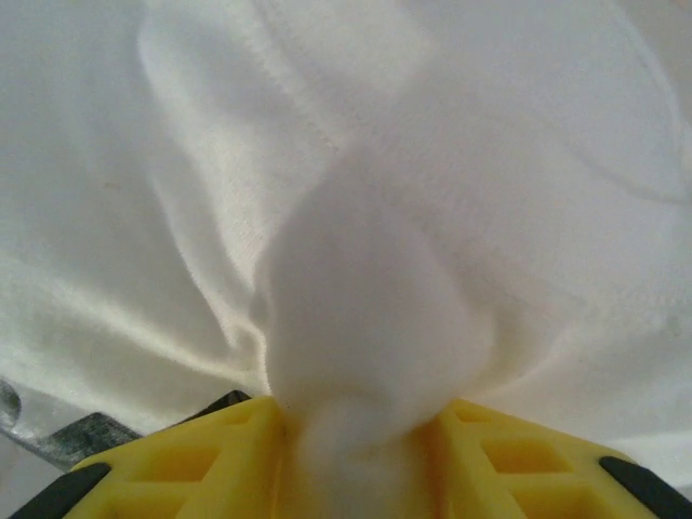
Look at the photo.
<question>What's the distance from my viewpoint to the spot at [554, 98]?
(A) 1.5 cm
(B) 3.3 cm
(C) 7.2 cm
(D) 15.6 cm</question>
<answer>(D)</answer>
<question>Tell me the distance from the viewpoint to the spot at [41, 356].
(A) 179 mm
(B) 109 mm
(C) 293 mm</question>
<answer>(B)</answer>
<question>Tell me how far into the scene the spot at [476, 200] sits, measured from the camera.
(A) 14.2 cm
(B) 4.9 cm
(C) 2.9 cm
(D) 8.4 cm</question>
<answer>(A)</answer>
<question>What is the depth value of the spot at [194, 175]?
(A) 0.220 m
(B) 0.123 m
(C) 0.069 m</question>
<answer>(B)</answer>
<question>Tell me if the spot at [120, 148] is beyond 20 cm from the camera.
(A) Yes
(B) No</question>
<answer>(B)</answer>
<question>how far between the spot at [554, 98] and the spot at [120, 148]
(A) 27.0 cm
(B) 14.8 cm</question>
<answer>(B)</answer>
